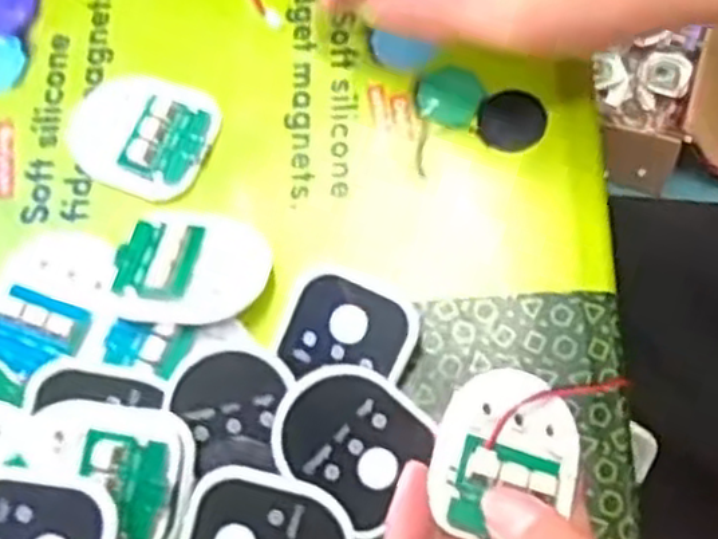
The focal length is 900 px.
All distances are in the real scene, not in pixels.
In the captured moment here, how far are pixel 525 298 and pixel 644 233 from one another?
0.222 metres

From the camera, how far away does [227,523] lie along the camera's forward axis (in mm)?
313

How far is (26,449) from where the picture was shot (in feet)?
1.035

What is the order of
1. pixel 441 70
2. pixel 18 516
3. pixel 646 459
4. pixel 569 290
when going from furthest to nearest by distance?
pixel 646 459 → pixel 441 70 → pixel 569 290 → pixel 18 516

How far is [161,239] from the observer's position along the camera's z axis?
1.180 feet

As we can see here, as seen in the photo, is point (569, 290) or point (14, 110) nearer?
point (569, 290)

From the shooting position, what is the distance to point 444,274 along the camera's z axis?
1.149ft

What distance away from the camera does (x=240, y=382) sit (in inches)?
12.96

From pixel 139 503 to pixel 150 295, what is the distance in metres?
0.076

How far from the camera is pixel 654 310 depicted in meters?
0.510

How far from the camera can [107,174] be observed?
37.9 cm

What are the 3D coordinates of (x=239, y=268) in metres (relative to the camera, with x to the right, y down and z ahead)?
(-0.045, 0.000, 0.357)

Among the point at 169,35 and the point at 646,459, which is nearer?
the point at 169,35

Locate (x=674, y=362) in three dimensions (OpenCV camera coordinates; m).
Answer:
(0.180, 0.053, 0.498)

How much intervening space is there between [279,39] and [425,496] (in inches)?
8.34

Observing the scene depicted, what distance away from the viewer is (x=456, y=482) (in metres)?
0.284

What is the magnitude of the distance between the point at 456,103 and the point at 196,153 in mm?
108

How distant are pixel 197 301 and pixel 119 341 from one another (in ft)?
0.113

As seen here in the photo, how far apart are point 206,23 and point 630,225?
277 millimetres

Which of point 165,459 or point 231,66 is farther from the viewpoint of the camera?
point 231,66

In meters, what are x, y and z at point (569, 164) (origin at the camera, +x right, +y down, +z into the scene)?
(0.086, -0.043, 0.357)

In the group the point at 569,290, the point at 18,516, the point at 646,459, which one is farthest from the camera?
the point at 646,459

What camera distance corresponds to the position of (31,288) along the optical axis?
1.213ft
